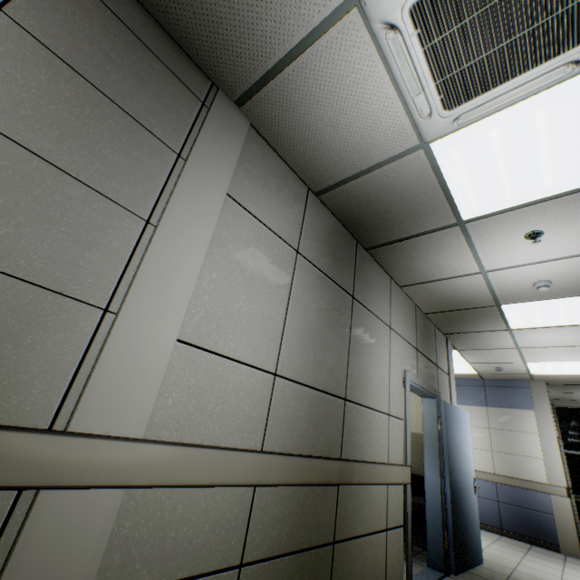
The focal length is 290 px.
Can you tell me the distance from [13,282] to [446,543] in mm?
5122

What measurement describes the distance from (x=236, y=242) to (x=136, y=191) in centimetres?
64

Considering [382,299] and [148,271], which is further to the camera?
[382,299]

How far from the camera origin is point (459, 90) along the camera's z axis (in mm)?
1715

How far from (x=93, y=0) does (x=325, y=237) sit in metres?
2.10

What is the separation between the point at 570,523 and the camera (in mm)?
5691

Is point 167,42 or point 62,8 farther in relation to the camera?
point 167,42

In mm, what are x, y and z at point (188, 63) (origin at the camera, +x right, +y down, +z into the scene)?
(-649, -1439, 1846)

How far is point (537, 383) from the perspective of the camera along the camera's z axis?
6.88 meters

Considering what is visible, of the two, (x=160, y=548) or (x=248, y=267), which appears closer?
(x=160, y=548)

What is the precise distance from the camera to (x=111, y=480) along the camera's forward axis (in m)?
1.14

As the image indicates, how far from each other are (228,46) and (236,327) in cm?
171

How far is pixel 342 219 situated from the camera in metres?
2.98

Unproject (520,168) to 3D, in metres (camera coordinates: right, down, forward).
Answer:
(1.71, -0.91, 2.15)

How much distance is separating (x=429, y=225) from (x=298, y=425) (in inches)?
86.9

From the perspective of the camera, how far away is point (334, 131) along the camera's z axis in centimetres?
213

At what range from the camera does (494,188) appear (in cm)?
235

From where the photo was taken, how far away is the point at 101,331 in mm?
1236

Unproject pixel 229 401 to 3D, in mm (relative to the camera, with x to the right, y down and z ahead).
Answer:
(-345, 636, 1662)

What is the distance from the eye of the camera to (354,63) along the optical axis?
1730 mm

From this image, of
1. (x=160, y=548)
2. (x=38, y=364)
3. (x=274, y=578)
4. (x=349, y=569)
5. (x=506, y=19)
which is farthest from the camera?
(x=349, y=569)

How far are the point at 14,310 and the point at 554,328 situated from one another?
6.03 m

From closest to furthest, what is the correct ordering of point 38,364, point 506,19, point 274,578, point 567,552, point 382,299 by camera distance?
point 38,364
point 506,19
point 274,578
point 382,299
point 567,552
